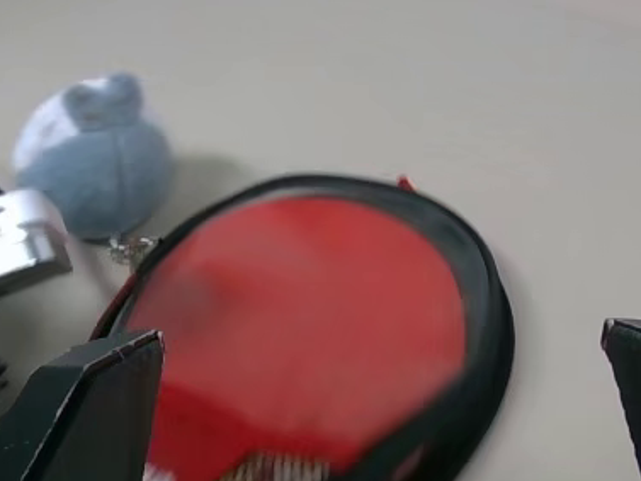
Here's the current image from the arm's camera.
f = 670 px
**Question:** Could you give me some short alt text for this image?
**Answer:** Round red-and-black pouch on a pale surface

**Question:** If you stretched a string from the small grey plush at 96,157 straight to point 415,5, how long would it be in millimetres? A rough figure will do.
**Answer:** 315 mm

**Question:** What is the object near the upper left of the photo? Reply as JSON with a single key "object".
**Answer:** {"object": "small light blue and white plush toy"}

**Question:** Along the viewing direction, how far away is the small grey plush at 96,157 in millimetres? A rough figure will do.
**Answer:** 330 mm

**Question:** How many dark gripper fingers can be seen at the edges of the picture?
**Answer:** There are two gripper fingers in view.

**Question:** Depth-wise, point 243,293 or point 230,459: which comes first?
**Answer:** Point 230,459

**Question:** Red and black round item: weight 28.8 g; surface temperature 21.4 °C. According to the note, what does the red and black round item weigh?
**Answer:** 28.8 g

